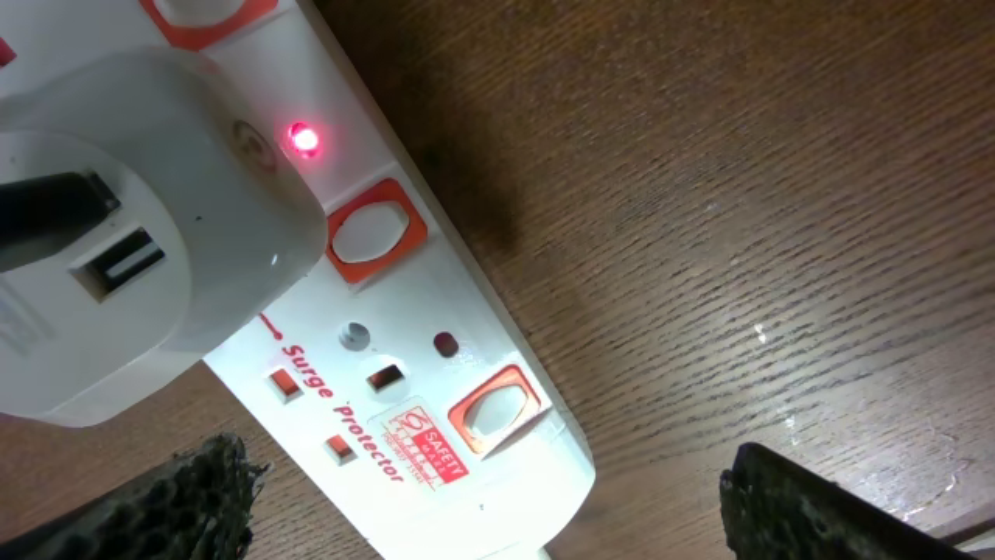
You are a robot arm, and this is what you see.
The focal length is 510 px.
Along the gripper's pointing direction, the socket @ column 403, row 374 lies ahead of the fingertips by 2.9 cm.
Along the gripper's pointing direction, the small red light @ column 303, row 140 lies ahead of the fingertips by 3.4 cm.
From the end effector fingertips to the white adapter @ column 126, row 266 it is 6.9 cm.
